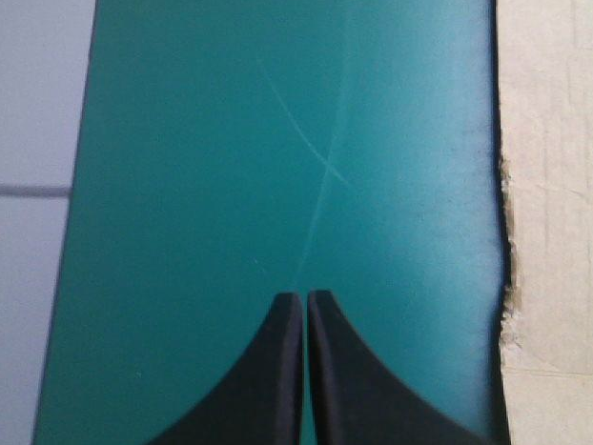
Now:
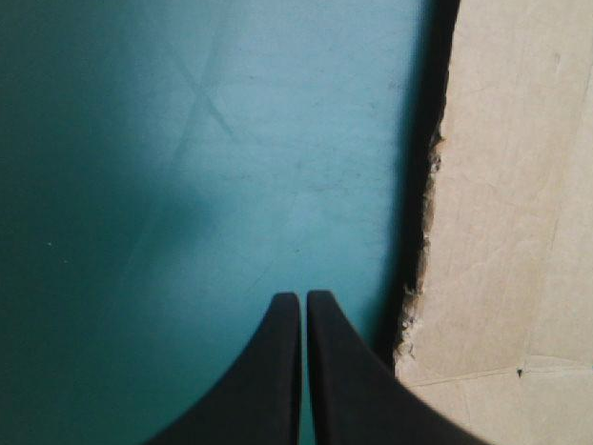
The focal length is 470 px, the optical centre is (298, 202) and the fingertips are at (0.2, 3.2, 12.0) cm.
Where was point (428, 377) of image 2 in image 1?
[541, 368]
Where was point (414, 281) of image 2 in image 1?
[510, 279]
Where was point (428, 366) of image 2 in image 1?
[539, 356]
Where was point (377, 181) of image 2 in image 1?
[467, 204]
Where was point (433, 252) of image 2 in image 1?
[521, 253]
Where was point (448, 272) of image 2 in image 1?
[543, 270]
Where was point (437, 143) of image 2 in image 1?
[502, 164]
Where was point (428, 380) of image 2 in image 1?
[541, 370]
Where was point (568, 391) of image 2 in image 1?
out of view
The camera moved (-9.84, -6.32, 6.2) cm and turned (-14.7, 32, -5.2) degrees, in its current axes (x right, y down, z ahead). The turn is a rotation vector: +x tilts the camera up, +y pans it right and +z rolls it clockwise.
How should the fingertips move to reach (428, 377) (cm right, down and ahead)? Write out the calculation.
Match in image 1: (541, 368)
Lens distortion: small
Without the rotation = (541, 368) rotated by (14.7, -32, 5.2) degrees = (246, 236)
Disparity in x = 246 - 428 = -182 px
Pixels from centre = 246 - 298 = -52 px
Depth = (focal length × move right - pixels from centre × move ahead) / disparity = (470 × (-9.84) - (-52) × 6.2) / (-182) = (-4624.8 - (-322.4)) / (-182) = -4302.4 / (-182) = 23.6 cm
Right of the camera = (x - centre x) × depth / focal length = (428 - 298) × 23.6 / 470 = 6.5 cm
Down from the camera = (y - centre y) × depth / focal length = (377 - 202) × 23.6 / 470 = 8.8 cm
Offset = (right, down, depth) - fingertips = (6.5, 8.8, 23.6) - (0.2, 3.2, 12.0) = (6.3, 5.6, 11.6) cm
Between the fingers? no
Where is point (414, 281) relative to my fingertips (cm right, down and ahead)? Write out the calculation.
Match in image 1: (510, 279)
Lens distortion: small
Without the rotation = (510, 279) rotated by (14.7, -32, 5.2) degrees = (231, 159)
Disparity in x = 231 - 414 = -183 px
Pixels from centre = 231 - 298 = -67 px
Depth = (focal length × move right - pixels from centre × move ahead) / disparity = (470 × (-9.84) - (-67) × 6.2) / (-183) = (-4624.8 - (-415.4)) / (-183) = -4209.4 / (-183) = 23.0 cm
Right of the camera = (x - centre x) × depth / focal length = (414 - 298) × 23.0 / 470 = 5.7 cm
Down from the camera = (y - centre y) × depth / focal length = (281 - 202) × 23.0 / 470 = 3.9 cm
Offset = (right, down, depth) - fingertips = (5.7, 3.9, 23.0) - (0.2, 3.2, 12.0) = (5.5, 0.7, 11.0) cm
Between the fingers? no
